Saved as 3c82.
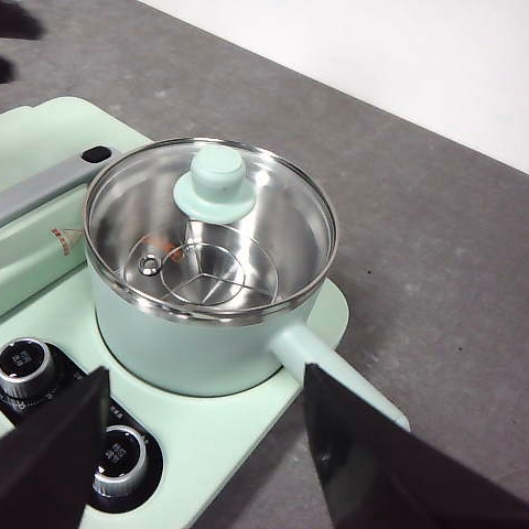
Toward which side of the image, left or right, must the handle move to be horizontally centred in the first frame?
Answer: right
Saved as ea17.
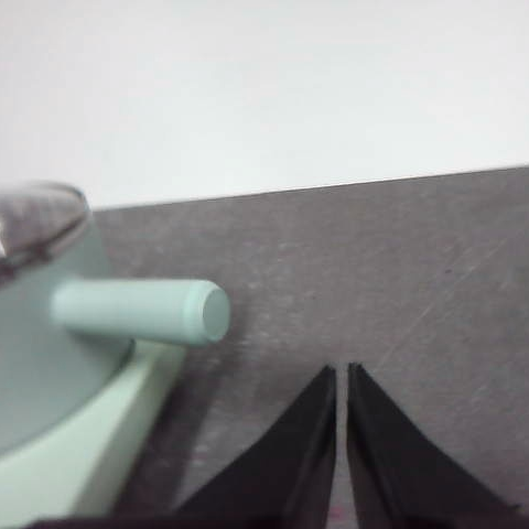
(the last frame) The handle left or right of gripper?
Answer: left
